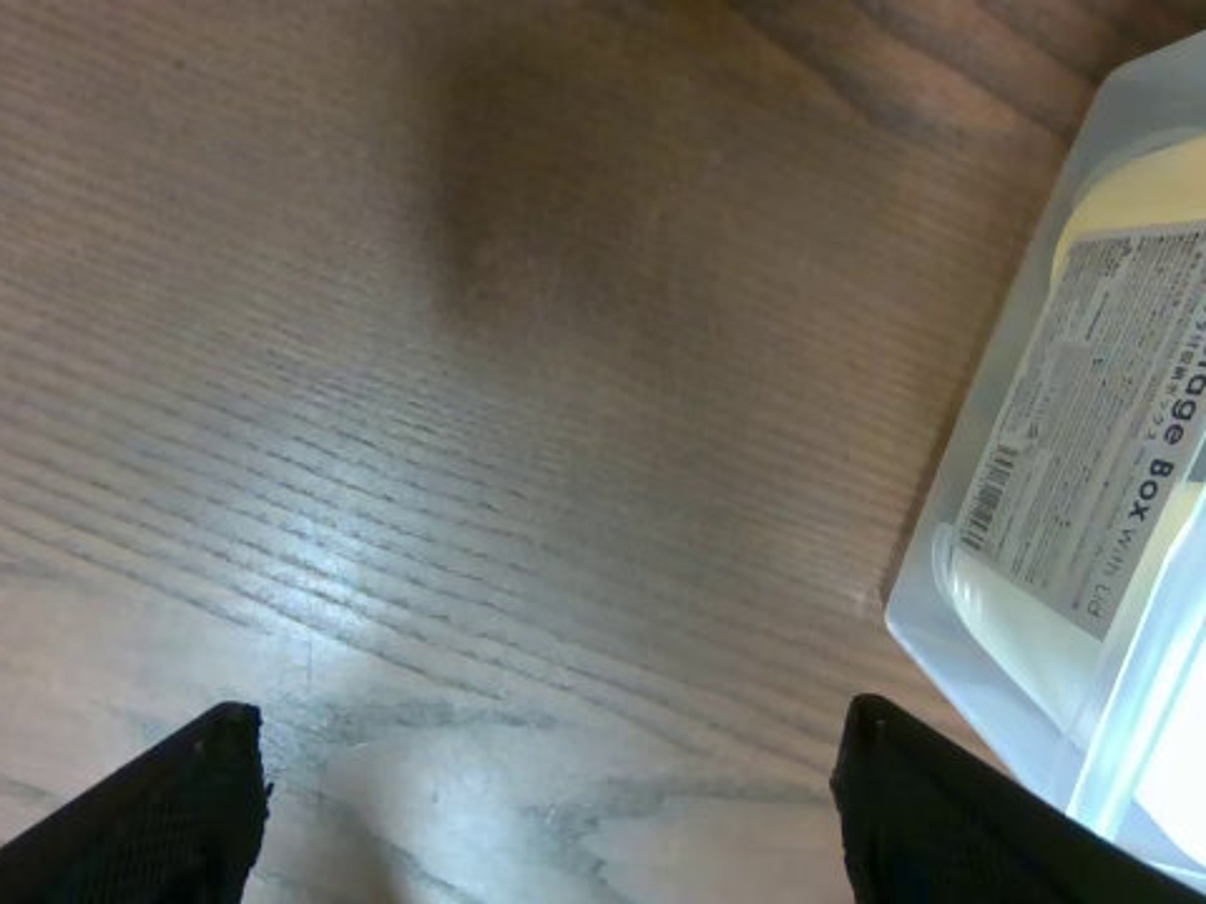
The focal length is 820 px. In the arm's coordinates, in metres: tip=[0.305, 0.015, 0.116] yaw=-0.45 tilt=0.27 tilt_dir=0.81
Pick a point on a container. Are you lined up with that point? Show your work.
Container: pixel (1111, 624)
Going straight down, the gripper lands at: (492, 487)
Error right in the image ≈ 0.108 m
Error up in the image ≈ -0.005 m
Image right, in the arm's axes = (cos(yaw), sin(yaw)) = (cos(-0.45), sin(-0.45)) = (0.900, -0.435)
Image up, in the arm's axes = (-sin(yaw), cos(yaw)) = (0.435, 0.900)
Move = error right × image right + error up × image up = 0.108 × (0.900, -0.435) + (-0.005) × (0.435, 0.900) = (0.095, -0.051) m
New position = tip + move = (0.305, 0.015) + (0.095, -0.051) = (0.400, -0.036) m
Length of the move = √(0.095² + (-0.051)²) = 0.108 m
Lined up (within 0.02 m)? 0.108 ≥ 0.02, so no
